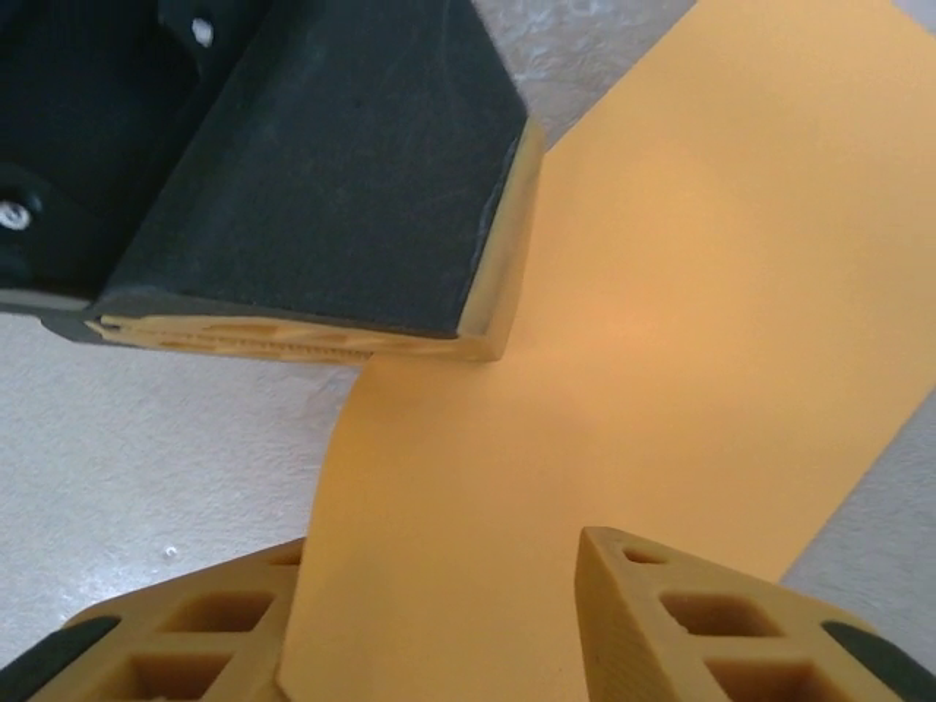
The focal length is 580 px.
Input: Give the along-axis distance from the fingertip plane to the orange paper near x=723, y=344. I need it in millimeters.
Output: Roughly 51mm ahead of the tips.
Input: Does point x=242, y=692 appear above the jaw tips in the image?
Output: No.
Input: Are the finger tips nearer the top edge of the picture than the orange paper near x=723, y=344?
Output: No.
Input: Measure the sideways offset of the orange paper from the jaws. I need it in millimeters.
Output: From here, 58mm to the right.
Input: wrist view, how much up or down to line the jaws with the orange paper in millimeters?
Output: Go 13mm up.
